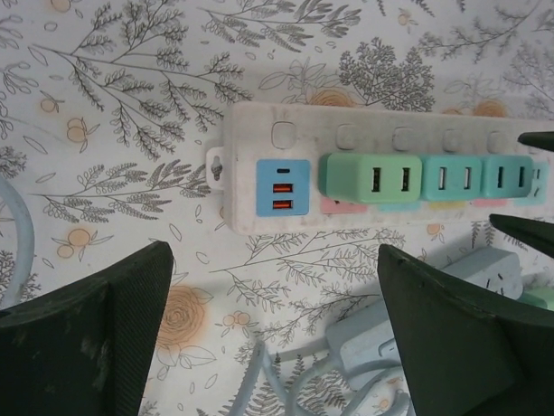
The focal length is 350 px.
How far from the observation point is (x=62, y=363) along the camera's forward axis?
0.07 m

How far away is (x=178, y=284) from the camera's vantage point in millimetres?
232

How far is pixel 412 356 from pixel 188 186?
0.530 feet

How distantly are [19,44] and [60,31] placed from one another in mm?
22

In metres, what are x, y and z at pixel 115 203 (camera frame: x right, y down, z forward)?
(-0.098, -0.002, 0.211)

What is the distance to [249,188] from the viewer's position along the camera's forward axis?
0.21m

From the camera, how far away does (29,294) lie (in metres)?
0.20

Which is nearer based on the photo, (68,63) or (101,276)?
(101,276)

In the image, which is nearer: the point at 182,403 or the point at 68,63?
the point at 68,63

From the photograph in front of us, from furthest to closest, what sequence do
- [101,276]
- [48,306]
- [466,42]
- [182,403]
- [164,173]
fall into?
1. [466,42]
2. [182,403]
3. [164,173]
4. [101,276]
5. [48,306]

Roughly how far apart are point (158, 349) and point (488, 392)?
0.21 m

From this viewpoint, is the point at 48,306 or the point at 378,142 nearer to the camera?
the point at 48,306

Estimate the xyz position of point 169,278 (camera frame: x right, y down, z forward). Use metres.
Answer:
(-0.045, 0.029, 0.146)

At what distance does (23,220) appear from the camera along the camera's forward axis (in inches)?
6.86

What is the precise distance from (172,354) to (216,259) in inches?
2.80

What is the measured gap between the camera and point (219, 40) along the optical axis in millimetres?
217

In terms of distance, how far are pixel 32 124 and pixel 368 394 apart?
268 mm

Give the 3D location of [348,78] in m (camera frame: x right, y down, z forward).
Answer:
(0.050, -0.092, 0.249)

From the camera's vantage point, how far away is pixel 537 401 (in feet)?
0.21

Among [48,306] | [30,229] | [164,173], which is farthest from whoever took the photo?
[164,173]

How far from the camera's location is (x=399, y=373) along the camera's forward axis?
26.0 cm

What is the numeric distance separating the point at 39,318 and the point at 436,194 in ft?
0.61

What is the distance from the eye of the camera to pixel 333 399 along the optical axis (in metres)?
0.29
